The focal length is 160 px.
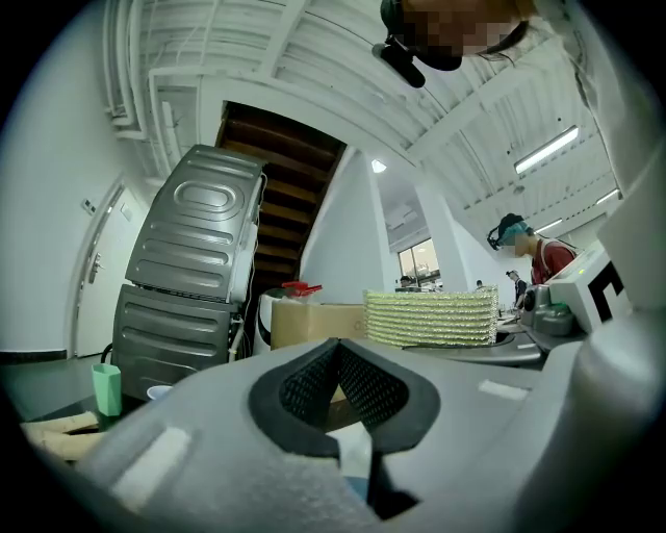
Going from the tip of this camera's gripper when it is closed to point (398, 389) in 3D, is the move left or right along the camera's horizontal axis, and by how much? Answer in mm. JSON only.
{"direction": "right", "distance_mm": 18}

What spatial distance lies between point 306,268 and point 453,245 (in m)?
1.845

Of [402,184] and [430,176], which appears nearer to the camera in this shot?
[430,176]

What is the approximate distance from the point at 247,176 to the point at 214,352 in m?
0.854

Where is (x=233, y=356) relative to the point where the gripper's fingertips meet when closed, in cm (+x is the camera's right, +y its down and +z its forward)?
(-40.3, 31.2, 38.2)

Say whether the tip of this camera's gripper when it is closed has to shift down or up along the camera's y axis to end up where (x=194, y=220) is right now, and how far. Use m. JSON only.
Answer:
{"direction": "up", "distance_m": 0.238}

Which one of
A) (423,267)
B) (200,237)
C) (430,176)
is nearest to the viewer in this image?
(200,237)

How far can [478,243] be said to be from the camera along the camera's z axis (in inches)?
125.15

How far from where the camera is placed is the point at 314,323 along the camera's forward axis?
0.422 m

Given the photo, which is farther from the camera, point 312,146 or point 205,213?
point 312,146

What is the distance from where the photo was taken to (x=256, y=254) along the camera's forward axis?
1.970 metres

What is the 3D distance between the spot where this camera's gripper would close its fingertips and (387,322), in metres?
0.054

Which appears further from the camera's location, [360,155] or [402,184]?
[402,184]

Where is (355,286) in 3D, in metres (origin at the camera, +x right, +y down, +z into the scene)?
(0.149, 0.187, 1.183)

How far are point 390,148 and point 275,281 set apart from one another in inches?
87.77

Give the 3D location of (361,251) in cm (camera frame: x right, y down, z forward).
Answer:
(19.8, -8.4, 119.7)

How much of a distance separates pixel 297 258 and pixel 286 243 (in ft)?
0.898

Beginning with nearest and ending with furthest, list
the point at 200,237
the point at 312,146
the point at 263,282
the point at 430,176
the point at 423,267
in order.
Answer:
the point at 200,237 → the point at 312,146 → the point at 430,176 → the point at 263,282 → the point at 423,267

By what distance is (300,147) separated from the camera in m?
1.372

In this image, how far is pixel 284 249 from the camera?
6.961 ft

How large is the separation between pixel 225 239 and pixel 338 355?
2.347 feet

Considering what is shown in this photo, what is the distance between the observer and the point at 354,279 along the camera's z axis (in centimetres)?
121.4

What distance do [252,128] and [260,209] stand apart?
0.844m

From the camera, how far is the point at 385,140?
1.314 m

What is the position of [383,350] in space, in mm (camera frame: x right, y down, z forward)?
(28, 51, 82)

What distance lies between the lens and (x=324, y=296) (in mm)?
1604

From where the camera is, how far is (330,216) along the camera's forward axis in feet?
6.045
